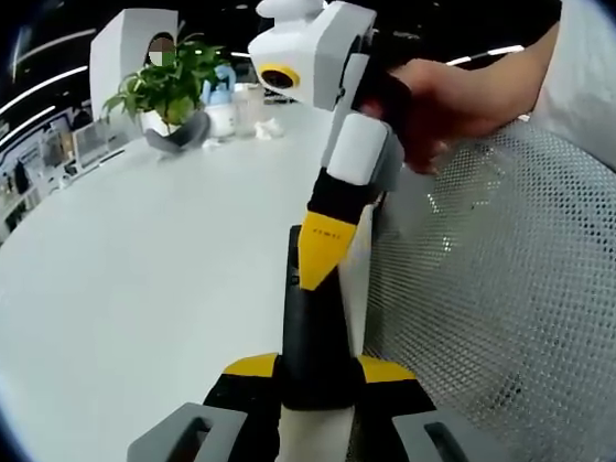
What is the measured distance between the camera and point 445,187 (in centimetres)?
16.2

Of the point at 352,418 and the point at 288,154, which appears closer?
the point at 352,418

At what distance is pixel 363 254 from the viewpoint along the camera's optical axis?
7.71 inches

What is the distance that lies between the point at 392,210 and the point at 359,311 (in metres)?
0.119

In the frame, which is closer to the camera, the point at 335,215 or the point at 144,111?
the point at 335,215

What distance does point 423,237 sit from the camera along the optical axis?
0.171 metres

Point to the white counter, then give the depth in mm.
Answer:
[144,287], 162 mm

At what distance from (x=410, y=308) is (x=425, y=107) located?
13.5 cm

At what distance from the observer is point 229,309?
151mm

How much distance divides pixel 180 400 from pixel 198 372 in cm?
2.4

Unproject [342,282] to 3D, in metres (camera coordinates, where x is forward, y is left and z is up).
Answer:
(0.170, -0.025, -0.039)

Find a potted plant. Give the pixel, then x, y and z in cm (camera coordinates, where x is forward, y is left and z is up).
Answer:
(172, 88), at (43.7, 34.9, 36.2)

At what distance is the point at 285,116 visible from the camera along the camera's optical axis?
822 millimetres

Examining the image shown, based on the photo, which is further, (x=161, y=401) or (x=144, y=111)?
(x=144, y=111)

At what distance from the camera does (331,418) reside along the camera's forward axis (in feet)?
0.301

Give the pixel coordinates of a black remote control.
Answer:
(308,336)

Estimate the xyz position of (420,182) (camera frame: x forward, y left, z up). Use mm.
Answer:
(196, -104, 46)

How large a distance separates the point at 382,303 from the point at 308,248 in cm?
9.7

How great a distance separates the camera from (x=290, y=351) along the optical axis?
112 mm

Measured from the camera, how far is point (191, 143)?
1.673ft
